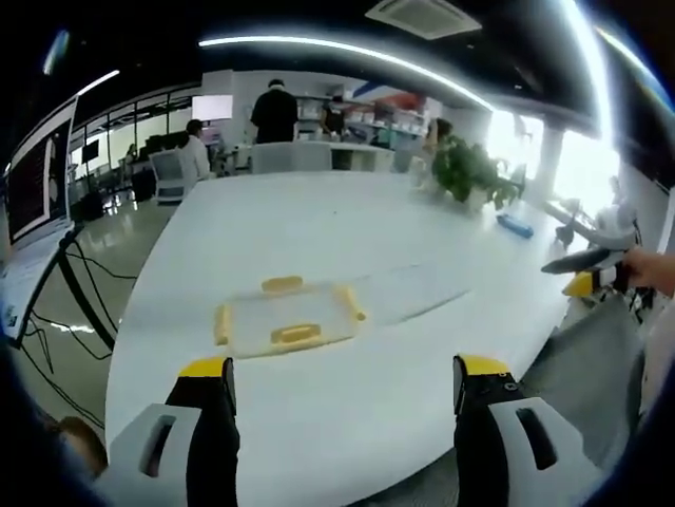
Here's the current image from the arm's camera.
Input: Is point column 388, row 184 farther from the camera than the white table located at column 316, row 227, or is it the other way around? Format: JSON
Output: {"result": "point column 388, row 184"}
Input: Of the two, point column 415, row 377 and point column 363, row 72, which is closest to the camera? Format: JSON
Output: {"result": "point column 415, row 377"}
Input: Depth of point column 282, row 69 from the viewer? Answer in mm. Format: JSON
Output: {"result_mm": 3335}
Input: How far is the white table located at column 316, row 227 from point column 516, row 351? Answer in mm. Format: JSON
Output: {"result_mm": 497}
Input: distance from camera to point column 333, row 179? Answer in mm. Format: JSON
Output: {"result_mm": 1010}
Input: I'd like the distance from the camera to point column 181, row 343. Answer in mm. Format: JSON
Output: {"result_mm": 223}
